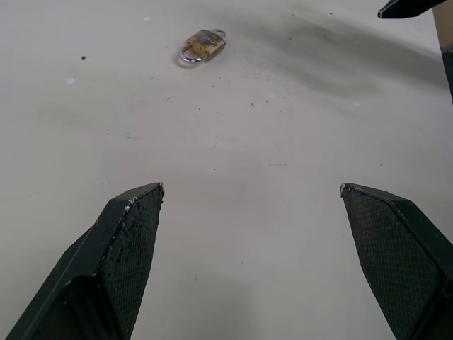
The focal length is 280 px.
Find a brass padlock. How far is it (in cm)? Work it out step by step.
Location: (205, 44)
Opposite edges: (184, 46), (225, 44)
Apparent size = √((225 − 184)² + (46 − 44)²) = 41 px
Actual size ≈ 3.3 cm
Distance from the camera = focal length × actual size / apparent size = 280 × 3.3 / 41 = 22.5 cm
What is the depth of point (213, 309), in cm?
10.3
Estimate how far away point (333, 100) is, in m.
0.219
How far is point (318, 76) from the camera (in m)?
0.232
